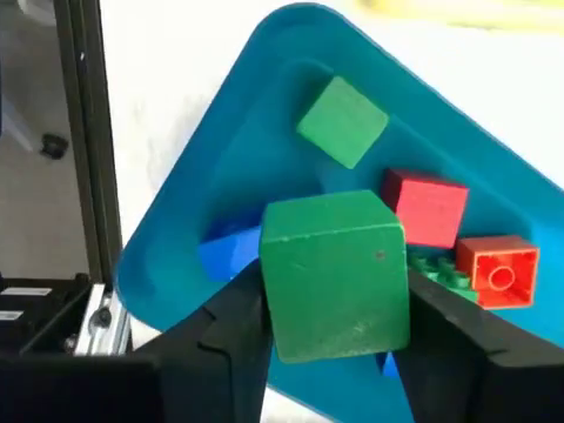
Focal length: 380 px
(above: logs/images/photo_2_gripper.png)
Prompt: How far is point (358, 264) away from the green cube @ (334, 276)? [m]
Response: 0.006

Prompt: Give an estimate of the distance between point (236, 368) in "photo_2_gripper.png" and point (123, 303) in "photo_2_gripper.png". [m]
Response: 0.103

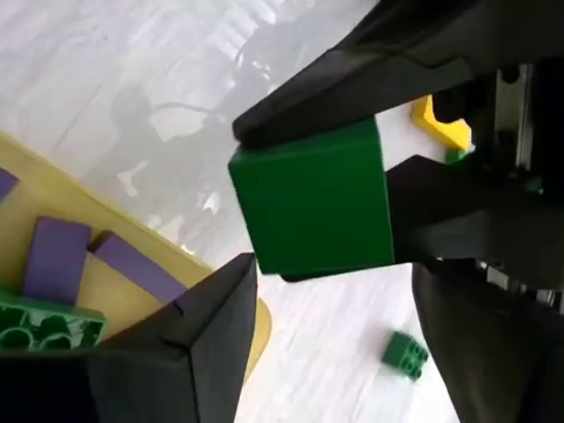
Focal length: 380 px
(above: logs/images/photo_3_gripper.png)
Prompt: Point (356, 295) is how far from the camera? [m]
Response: 0.327

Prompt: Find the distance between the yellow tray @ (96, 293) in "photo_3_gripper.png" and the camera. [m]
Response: 0.218

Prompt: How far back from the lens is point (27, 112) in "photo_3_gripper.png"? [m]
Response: 0.200

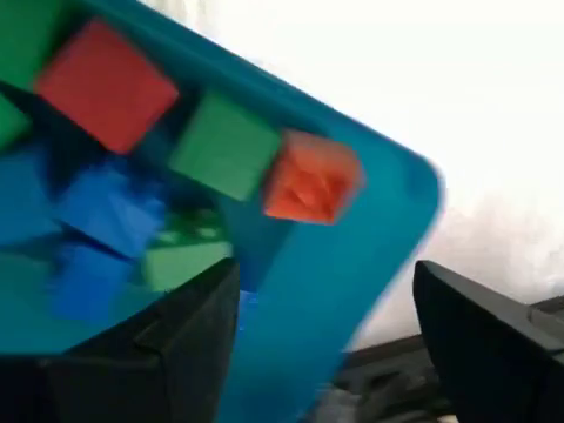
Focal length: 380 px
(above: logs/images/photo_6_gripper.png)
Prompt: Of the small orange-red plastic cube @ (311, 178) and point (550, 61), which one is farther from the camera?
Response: point (550, 61)

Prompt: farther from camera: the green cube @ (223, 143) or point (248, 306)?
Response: point (248, 306)

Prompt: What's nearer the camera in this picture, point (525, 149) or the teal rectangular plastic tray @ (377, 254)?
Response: teal rectangular plastic tray @ (377, 254)

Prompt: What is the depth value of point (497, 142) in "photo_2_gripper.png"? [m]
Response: 0.132

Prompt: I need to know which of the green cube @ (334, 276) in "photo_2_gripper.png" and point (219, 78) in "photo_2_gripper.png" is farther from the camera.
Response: point (219, 78) in "photo_2_gripper.png"

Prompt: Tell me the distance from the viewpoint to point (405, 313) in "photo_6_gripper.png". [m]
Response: 0.249

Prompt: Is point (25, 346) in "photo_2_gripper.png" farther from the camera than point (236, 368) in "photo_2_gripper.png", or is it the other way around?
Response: point (25, 346) in "photo_2_gripper.png"

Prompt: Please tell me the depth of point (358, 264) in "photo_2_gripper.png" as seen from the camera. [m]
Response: 0.078

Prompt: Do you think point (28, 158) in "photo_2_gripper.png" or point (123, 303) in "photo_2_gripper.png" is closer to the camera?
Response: point (123, 303) in "photo_2_gripper.png"

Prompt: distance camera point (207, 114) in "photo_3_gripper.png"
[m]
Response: 0.253

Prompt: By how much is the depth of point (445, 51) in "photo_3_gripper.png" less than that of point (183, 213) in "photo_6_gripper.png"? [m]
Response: 0.082

